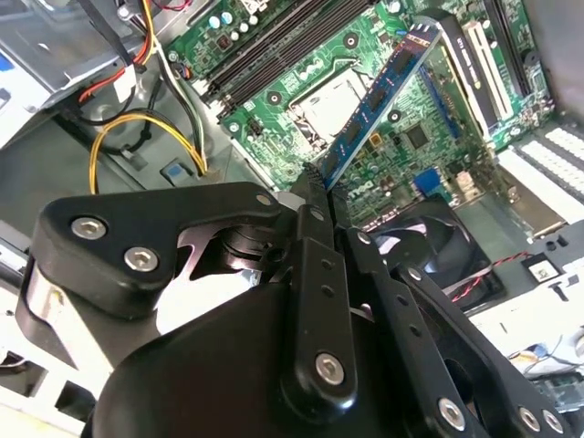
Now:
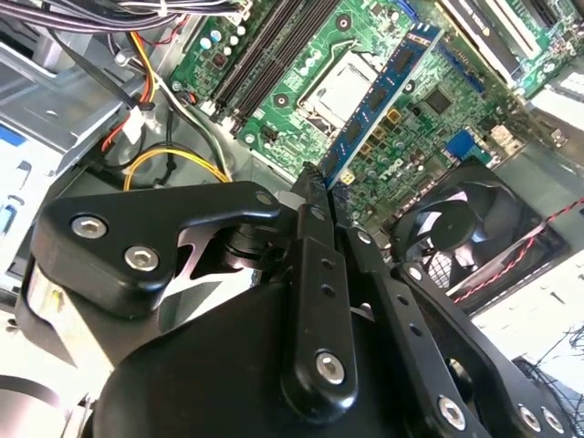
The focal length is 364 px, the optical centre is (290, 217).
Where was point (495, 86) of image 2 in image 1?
[471, 135]
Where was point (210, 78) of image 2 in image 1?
[209, 58]
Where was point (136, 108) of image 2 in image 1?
[131, 67]
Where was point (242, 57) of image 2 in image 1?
[247, 47]
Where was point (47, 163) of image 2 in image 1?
[31, 98]
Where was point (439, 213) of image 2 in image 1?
[398, 240]
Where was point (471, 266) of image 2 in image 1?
hidden
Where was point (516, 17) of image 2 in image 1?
[499, 80]
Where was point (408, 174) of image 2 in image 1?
[374, 197]
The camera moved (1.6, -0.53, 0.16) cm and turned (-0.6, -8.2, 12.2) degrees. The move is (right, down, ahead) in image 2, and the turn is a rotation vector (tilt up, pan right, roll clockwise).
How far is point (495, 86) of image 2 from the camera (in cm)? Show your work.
In image 1: (471, 135)
Lens distortion: small
Without the rotation = (471, 135) rotated by (0.6, 8.2, -12.2) degrees = (517, 78)
Disparity in x = 517 - 495 = 22 px
Pixels from centre = 517 - 290 = 227 px
Depth = (focal length × move right - pixels from centre × move ahead) / disparity = (364 × 1.6 - 227 × 0.16) / 22 = (582.4 - 36.32) / 22 = 546.08 / 22 = 24.8 cm
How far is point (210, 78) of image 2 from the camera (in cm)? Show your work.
In image 1: (209, 58)
Lens distortion: small
Without the rotation = (209, 58) rotated by (0.6, 8.2, -12.2) degrees = (231, 73)
Disparity in x = 231 - 210 = 21 px
Pixels from centre = 231 - 290 = -59 px
Depth = (focal length × move right - pixels from centre × move ahead) / disparity = (364 × 1.6 - (-59) × 0.16) / 21 = (582.4 - (-9.44)) / 21 = 591.84 / 21 = 28.2 cm
